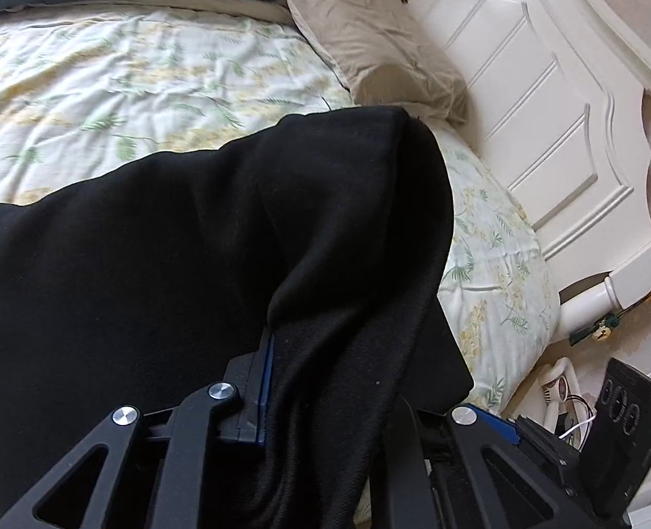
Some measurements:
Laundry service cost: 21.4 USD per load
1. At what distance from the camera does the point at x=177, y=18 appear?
It's about 41.0 cm away.
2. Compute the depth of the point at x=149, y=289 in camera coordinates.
The camera is 13.5 cm from the point at x=149, y=289.
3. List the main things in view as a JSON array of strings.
["black cloth", "floral bedding", "pillow", "headboard", "gripper jaws", "cable"]
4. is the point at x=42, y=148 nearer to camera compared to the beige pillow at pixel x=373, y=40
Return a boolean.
True
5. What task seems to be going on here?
Folding or handling fabric on a bed
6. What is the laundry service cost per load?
The laundry service costs 21.4 USD per load.
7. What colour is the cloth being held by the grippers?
The cloth is black.
